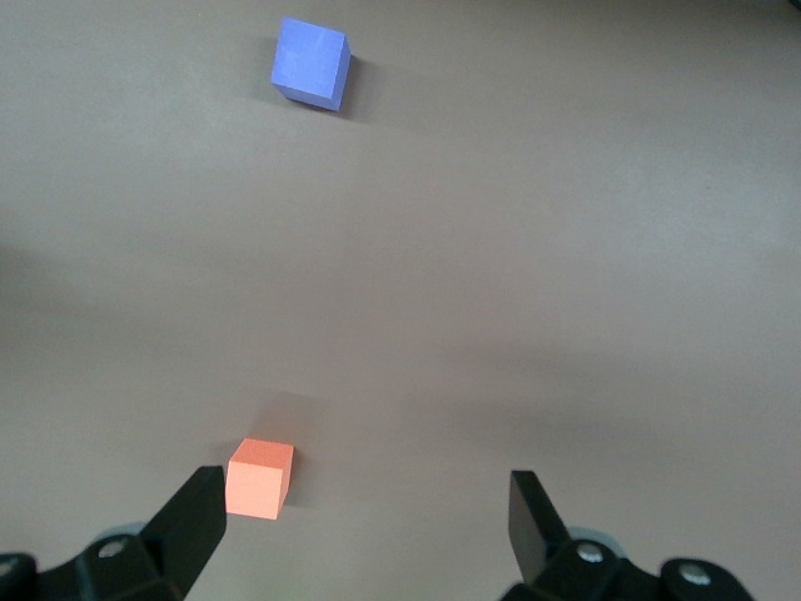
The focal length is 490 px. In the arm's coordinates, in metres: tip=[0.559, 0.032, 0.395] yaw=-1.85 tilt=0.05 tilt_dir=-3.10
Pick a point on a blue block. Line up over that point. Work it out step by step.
Blue block: pixel (313, 53)
Going straight down, the gripper lands at: (385, 298)
Error right in the picture ≈ -0.062 m
Error up in the picture ≈ 0.244 m
Picture right, in the arm's axes = (cos(yaw), sin(yaw)) = (cos(-1.85), sin(-1.85)) = (-0.276, -0.961)
Picture up, in the arm's axes = (-sin(yaw), cos(yaw)) = (0.961, -0.276)
Move = error right · picture right + error up · picture up = -0.062 · (-0.276, -0.961) + 0.244 · (0.961, -0.276) = (0.252, -0.008) m
Goal = tip + move = (0.559, 0.032) + (0.252, -0.008) = (0.811, 0.024) m
Length of the move = √(0.252² + (-0.008)²) = 0.252 m
Lined up before moving (within 0.02 m)? 0.252 ≥ 0.02, so no
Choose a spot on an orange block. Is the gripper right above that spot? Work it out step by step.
Orange block: pixel (259, 466)
Going straight down, the gripper lands at: (385, 298)
Error right in the picture ≈ -0.142 m
Error up in the picture ≈ -0.176 m
Picture right, in the arm's axes = (cos(yaw), sin(yaw)) = (cos(-1.85), sin(-1.85)) = (-0.276, -0.961)
Picture up, in the arm's axes = (-sin(yaw), cos(yaw)) = (0.961, -0.276)
Move = error right · picture right + error up · picture up = -0.142 · (-0.276, -0.961) + (-0.176) · (0.961, -0.276) = (-0.130, 0.185) m
Goal = tip + move = (0.559, 0.032) + (-0.130, 0.185) = (0.429, 0.217) m
Length of the move = √((-0.130)² + 0.185²) = 0.226 m
Lined up (within 0.02 m)? 0.226 ≥ 0.02, so no
